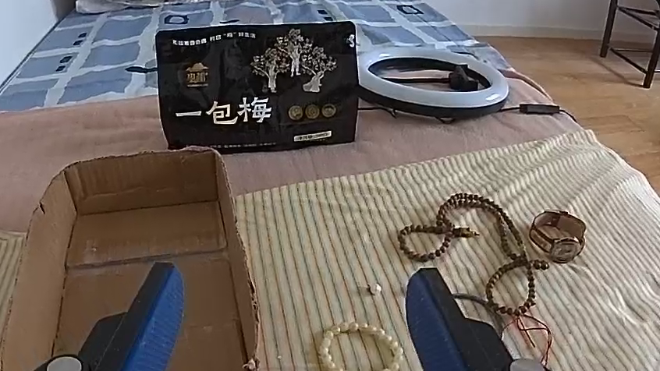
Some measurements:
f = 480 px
Let me know whether the black snack bag at (232, 85) exceeds 66 mm in width. Reply YES or NO.
=> YES
How long is the black snack bag at (232, 85) in reality in millimeters?
=> 233 mm
Tell me how far into the scene the black snack bag at (232, 85) sits, measured from the camera. In millimeters, please.
=> 554 mm
